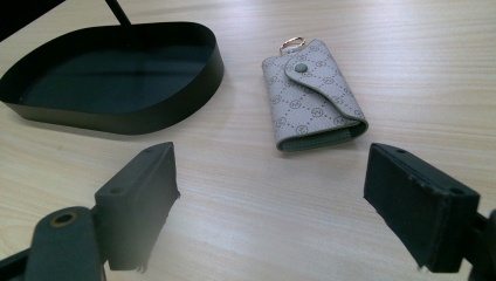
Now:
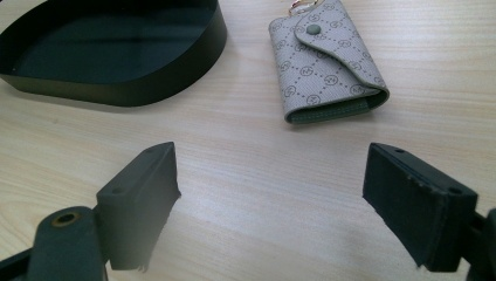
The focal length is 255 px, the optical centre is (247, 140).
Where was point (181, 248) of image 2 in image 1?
[180, 269]
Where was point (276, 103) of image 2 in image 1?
[269, 133]
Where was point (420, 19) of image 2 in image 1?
[394, 60]
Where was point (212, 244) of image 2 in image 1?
[209, 264]
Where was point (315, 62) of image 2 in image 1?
[303, 96]
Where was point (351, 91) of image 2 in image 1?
[335, 122]
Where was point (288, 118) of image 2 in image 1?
[279, 146]
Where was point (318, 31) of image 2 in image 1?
[305, 69]
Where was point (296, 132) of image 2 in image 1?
[287, 159]
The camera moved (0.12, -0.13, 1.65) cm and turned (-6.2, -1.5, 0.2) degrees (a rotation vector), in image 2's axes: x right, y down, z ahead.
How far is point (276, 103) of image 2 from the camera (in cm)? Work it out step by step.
Match in image 1: (269, 133)
Lens distortion: small
With the camera's turn undone = (269, 133) rotated by (6.2, 1.5, -0.2) degrees = (276, 105)
Shift in y = 105 - 103 = 2 px, too small to triangulate
Depth by eye ≈ 19.1 cm
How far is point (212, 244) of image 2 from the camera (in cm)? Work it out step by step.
Match in image 1: (209, 264)
Lens distortion: small
With the camera's turn undone = (209, 264) rotated by (6.2, 1.5, -0.2) degrees = (218, 231)
Shift in y = 231 - 244 = -13 px
Pixels from centre = 231 - 140 = 91 px
Depth = (focal length * move down - pixels from centre * move ahead) / shift = (255 * (-0.13) - 91 * 1.65) / (-13) = (-33.15 - 150.15) / (-13) = -183.3 / (-13) = 14.1 cm
